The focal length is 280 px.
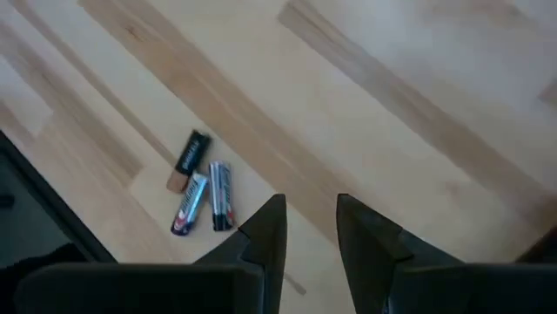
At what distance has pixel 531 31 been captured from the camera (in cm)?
16.3

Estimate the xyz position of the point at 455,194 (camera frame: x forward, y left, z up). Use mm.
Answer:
(175, -108, -21)

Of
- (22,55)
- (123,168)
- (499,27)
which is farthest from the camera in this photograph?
(22,55)

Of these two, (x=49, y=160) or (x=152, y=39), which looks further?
(x=49, y=160)

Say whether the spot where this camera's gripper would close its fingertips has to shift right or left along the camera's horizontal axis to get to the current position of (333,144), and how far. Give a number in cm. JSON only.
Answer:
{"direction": "right", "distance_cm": 2.4}

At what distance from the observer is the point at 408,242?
0.068 metres

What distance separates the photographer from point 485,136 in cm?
17.0

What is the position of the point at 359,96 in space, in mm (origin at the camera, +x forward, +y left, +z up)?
(187, -51, 42)

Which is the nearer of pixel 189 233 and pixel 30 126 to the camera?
pixel 189 233

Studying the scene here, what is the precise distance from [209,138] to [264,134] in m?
0.041

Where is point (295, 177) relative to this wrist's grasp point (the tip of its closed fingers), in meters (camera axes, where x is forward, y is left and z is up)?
(0.090, 0.001, 0.007)

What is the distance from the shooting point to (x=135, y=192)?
0.759 feet

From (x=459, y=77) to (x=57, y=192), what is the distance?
32.9 centimetres

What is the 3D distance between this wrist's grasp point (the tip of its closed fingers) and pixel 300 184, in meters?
0.089

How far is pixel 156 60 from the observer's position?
222mm

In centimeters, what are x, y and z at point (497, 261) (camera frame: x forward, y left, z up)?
(17.0, -13.1, -6.1)

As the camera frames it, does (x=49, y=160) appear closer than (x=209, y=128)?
No

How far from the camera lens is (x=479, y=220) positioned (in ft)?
0.565

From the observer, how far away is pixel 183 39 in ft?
0.709

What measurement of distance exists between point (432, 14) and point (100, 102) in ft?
0.841

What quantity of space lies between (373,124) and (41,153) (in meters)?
0.286

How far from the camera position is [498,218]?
170mm

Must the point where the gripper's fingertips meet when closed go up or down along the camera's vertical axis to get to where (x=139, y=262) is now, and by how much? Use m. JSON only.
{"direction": "down", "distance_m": 0.065}

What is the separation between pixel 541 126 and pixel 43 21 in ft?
1.260

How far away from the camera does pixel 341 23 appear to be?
18.8 centimetres

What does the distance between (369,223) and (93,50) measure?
0.265 meters

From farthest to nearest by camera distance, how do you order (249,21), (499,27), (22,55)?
(22,55)
(249,21)
(499,27)
